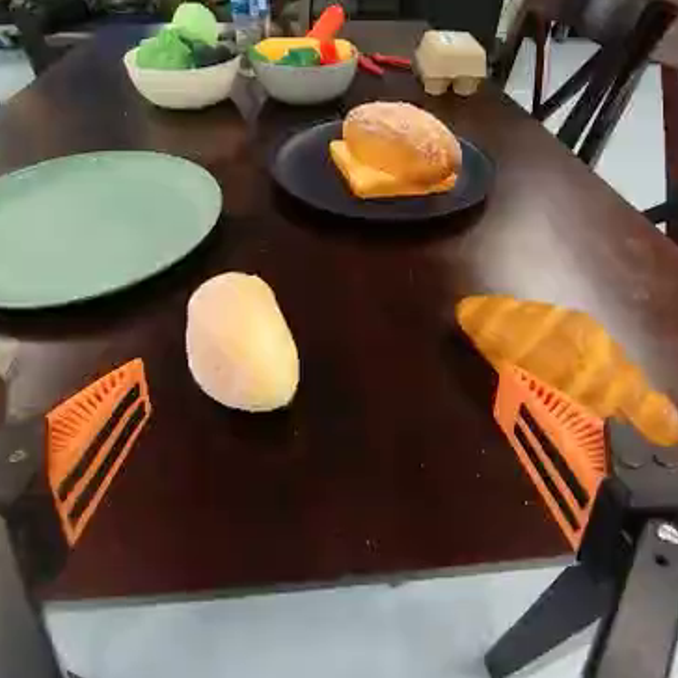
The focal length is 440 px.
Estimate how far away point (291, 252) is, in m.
0.397
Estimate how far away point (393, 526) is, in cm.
22.4
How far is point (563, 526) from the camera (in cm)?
13.4
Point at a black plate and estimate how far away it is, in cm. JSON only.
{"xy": [302, 170], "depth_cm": 49.5}
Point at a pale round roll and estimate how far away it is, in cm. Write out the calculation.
Location: (393, 138)
Edges: (346, 117), (458, 163)
Apparent size = sqrt((458 - 346)^2 + (163 - 117)^2) = 121 px
Actual size ≈ 12.6 cm
Depth = focal length * actual size / apparent size = 440 * 12.6 / 121 = 45.8 cm
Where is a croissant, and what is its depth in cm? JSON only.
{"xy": [559, 343], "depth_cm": 26.2}
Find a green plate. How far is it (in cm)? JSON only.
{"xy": [71, 230], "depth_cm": 41.2}
